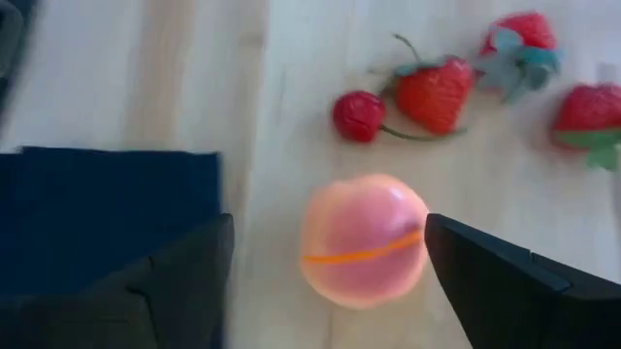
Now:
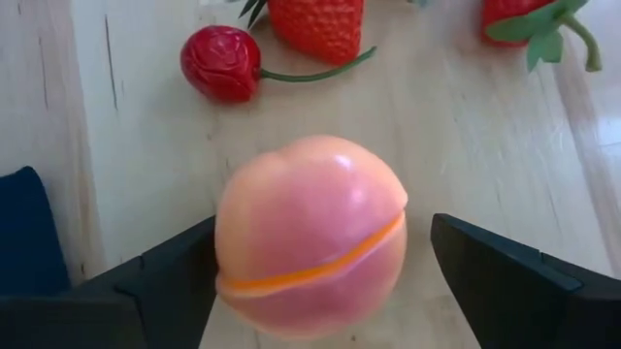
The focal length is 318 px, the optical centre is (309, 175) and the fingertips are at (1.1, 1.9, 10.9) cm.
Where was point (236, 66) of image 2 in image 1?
[370, 120]
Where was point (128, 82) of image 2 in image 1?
[288, 112]
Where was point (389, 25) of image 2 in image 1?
[481, 115]
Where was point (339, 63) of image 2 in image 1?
[438, 133]
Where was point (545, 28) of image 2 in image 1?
[605, 143]
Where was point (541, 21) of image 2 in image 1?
[604, 138]
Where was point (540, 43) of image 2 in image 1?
[598, 152]
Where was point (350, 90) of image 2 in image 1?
[441, 153]
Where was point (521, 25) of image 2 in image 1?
[585, 137]
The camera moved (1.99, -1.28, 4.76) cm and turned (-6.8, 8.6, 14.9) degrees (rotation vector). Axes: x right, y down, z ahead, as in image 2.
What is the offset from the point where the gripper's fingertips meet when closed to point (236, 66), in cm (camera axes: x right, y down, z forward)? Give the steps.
Match in image 1: (370, 120)
Lens distortion: small
With the camera's turn undone = (370, 120) rotated by (6.8, -8.6, -14.9) degrees = (302, 74)
Shift in x = 302 - 236 = 66 px
Pixels from centre = 302 - 309 = -7 px
Depth = (focal length * move right - pixels from centre * move ahead) / shift = (318 * 1.99 - (-7) * 4.76) / 66 = (632.82 - (-33.32)) / 66 = 666.14 / 66 = 10.1 cm
Right of the camera = (x - centre x) * depth / focal length = (236 - 309) * 10.1 / 318 = -2.3 cm
Down from the camera = (y - centre y) * depth / focal length = (66 - 175) * 10.1 / 318 = -3.5 cm
Offset = (right, down, depth) - fingertips = (-2.3, -3.5, 10.1) - (1.1, 1.9, 10.9) = (-3.4, -5.4, -0.8) cm
Between the fingers? no
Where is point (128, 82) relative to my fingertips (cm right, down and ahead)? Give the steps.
Match in image 1: (288, 112)
Lens distortion: small
With the camera's turn undone = (288, 112) rotated by (6.8, -8.6, -14.9) degrees = (217, 84)
Shift in x = 217 - 128 = 89 px
Pixels from centre = 217 - 309 = -92 px
Depth = (focal length * move right - pixels from centre * move ahead) / shift = (318 * 1.99 - (-92) * 4.76) / 89 = (632.82 - (-437.92)) / 89 = 1070.74 / 89 = 12.0 cm
Right of the camera = (x - centre x) * depth / focal length = (128 - 309) * 12.0 / 318 = -6.8 cm
Down from the camera = (y - centre y) * depth / focal length = (82 - 175) * 12.0 / 318 = -3.5 cm
Offset = (right, down, depth) - fingertips = (-6.8, -3.5, 12.0) - (1.1, 1.9, 10.9) = (-7.9, -5.4, 1.1) cm
Between the fingers? no
